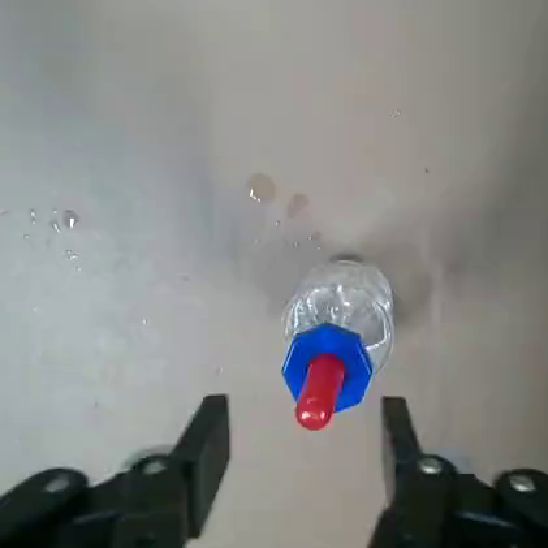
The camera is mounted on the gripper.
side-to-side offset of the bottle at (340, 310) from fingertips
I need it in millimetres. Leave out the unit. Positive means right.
11
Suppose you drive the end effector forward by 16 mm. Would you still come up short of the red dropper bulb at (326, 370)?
yes
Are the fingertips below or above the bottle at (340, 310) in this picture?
below
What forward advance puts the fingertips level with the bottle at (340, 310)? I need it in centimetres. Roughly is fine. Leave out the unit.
8
